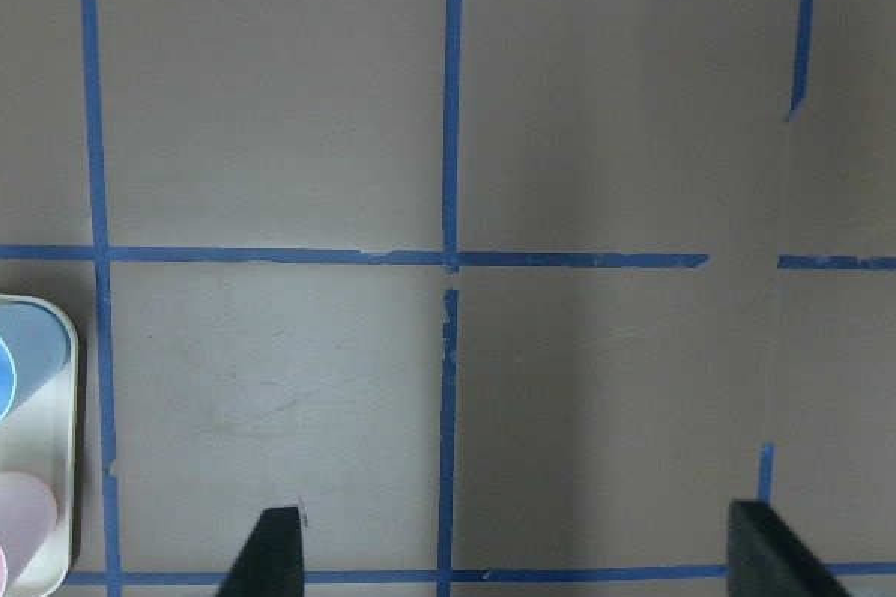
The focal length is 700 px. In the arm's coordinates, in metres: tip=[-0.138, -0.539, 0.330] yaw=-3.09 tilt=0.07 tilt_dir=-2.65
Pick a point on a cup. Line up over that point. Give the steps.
Cup: at (20, 340)
Spot straight below the gripper: (448, 310)
Gap right in the image ≈ -0.260 m
Gap up in the image ≈ -0.001 m
Image right, in the arm's axes = (cos(yaw), sin(yaw)) = (cos(-3.09), sin(-3.09)) = (-0.999, -0.052)
Image up, in the arm's axes = (-sin(yaw), cos(yaw)) = (0.052, -0.999)
Move = gap right * image right + gap up * image up = -0.260 * (-0.999, -0.052) + (-0.001) * (0.052, -0.999) = (0.260, 0.015) m
Goal = tip + move = (-0.138, -0.539) + (0.260, 0.015) = (0.122, -0.524) m
Distance to move = sqrt(0.260^2 + 0.015^2) = 0.260 m
Already lined up (within 0.02 m)? 0.260 >= 0.02, so no
